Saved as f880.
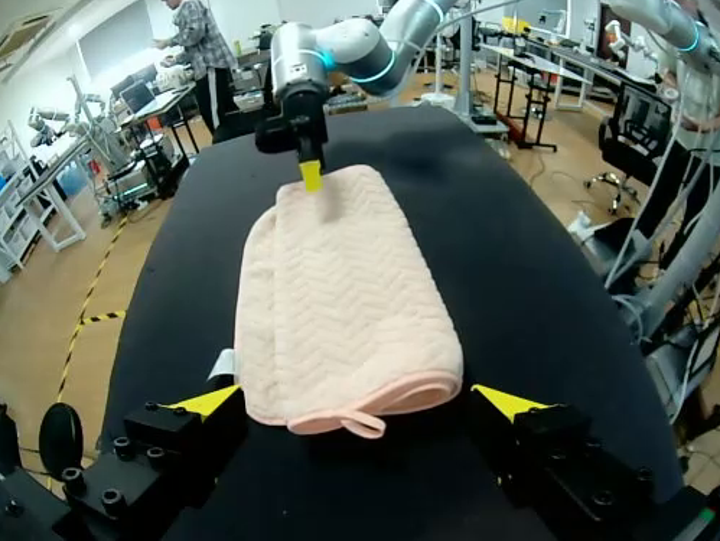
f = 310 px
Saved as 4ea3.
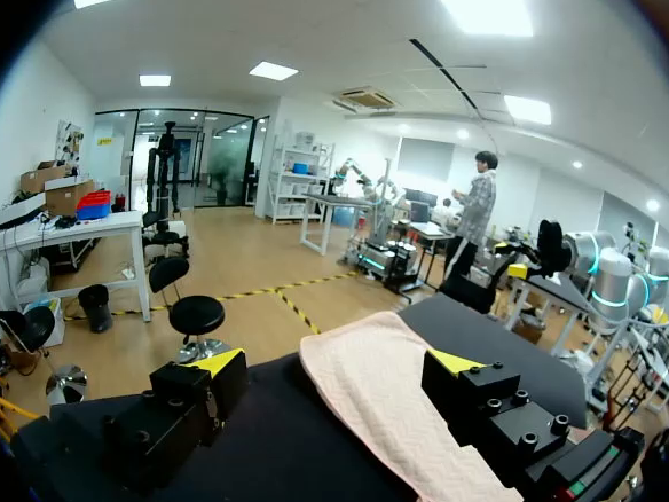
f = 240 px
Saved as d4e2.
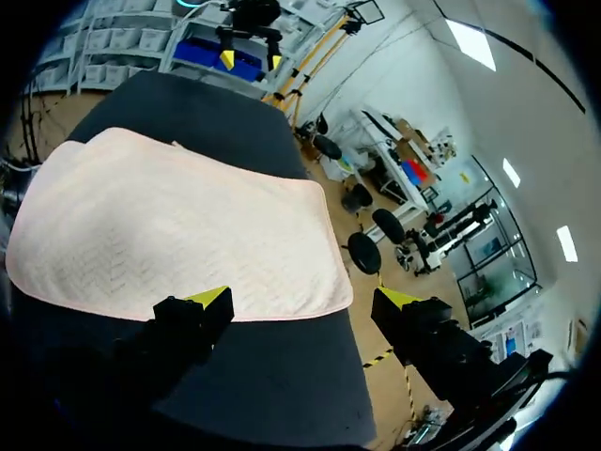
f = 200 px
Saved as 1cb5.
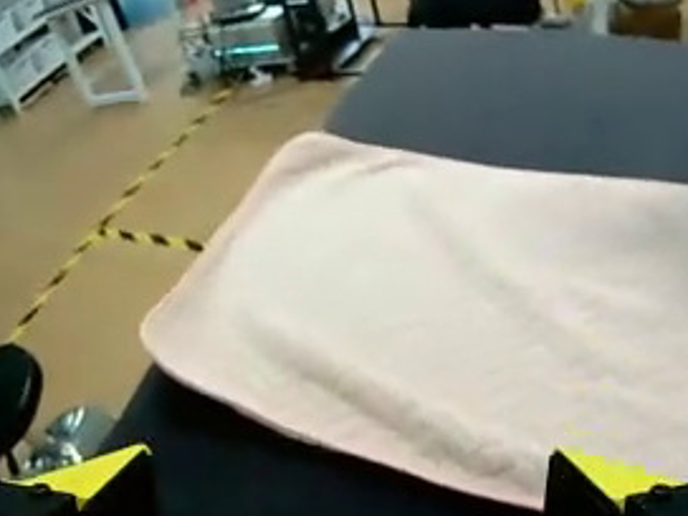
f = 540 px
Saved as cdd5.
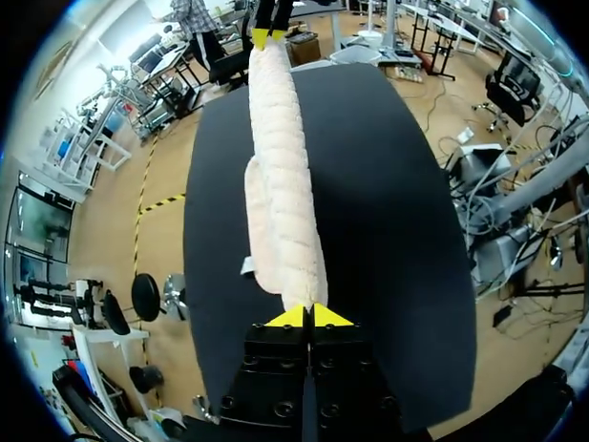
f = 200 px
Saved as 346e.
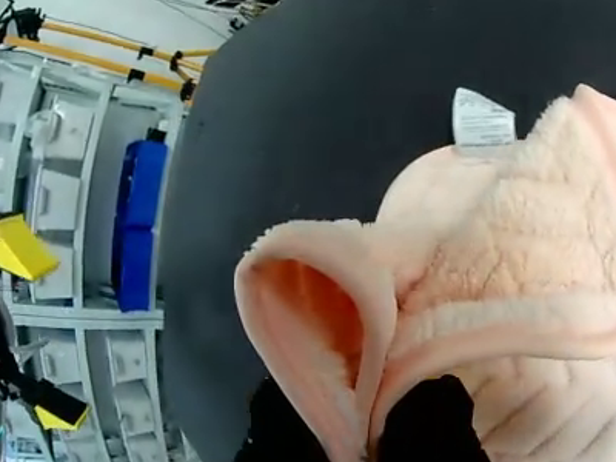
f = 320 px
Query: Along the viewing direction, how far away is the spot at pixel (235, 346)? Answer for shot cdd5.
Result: The estimated depth of the spot at pixel (235, 346) from the camera is 37.2 cm.
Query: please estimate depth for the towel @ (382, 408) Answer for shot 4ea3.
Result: The towel @ (382, 408) is at a depth of 33.7 cm.
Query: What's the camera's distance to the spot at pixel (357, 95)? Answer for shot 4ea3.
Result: The depth of the spot at pixel (357, 95) is 289.0 cm.
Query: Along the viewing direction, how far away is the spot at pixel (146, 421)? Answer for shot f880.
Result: Relative to the camera, the spot at pixel (146, 421) sits at a depth of 6.1 cm.
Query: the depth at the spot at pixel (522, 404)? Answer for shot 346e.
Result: From the lens, the spot at pixel (522, 404) is about 9.1 cm away.
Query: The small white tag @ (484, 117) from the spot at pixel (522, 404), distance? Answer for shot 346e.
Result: The distance of the small white tag @ (484, 117) from the spot at pixel (522, 404) is about 13.2 cm.
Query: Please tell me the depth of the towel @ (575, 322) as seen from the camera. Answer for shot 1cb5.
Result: From the lens, the towel @ (575, 322) is about 35.7 cm away.
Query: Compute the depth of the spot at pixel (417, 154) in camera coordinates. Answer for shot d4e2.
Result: Seen from the camera, the spot at pixel (417, 154) lies at a depth of 240.9 cm.
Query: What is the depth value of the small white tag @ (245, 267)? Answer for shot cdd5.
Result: The small white tag @ (245, 267) sits 40.5 cm from the camera.
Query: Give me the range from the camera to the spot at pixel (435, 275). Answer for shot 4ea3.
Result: Seen from the camera, the spot at pixel (435, 275) lies at a depth of 298.1 cm.
